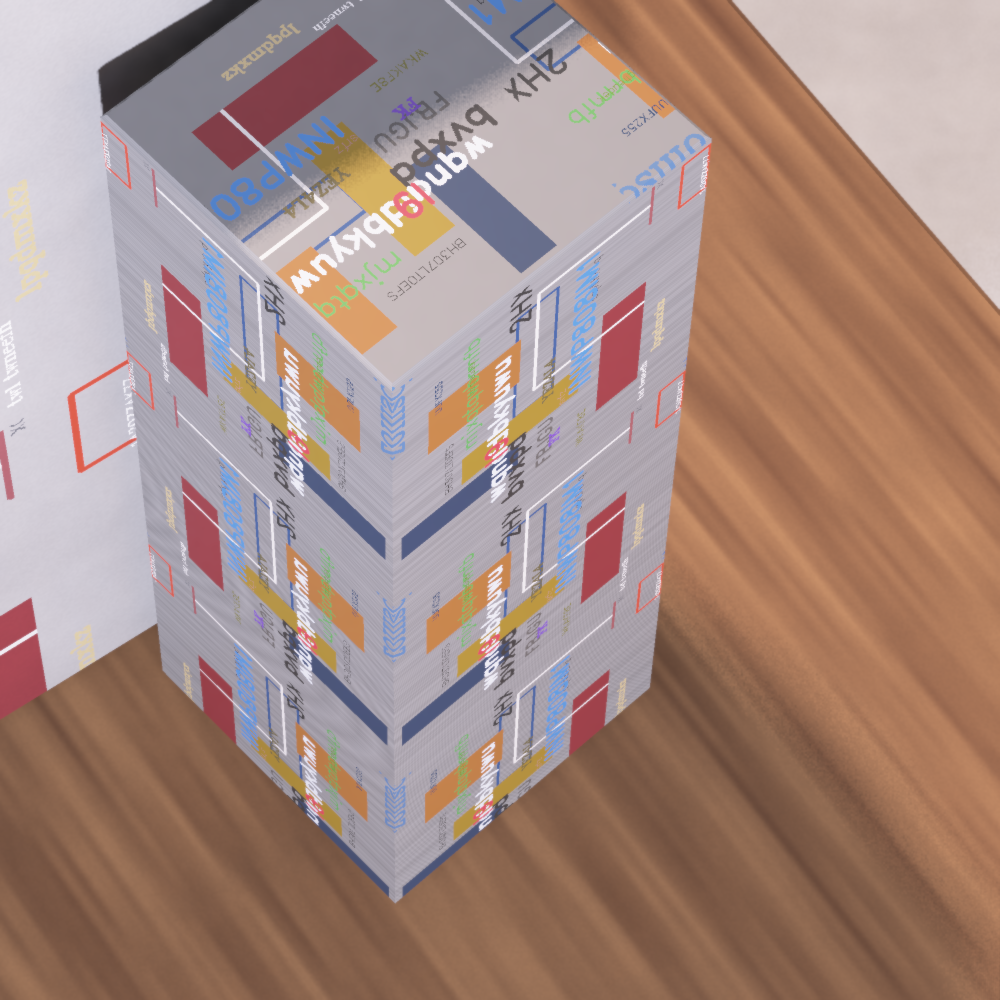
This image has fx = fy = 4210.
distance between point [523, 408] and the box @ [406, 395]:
4.5 cm.
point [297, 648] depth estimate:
79.8 cm.
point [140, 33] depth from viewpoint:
70.7 cm.
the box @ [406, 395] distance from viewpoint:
68.0 cm.
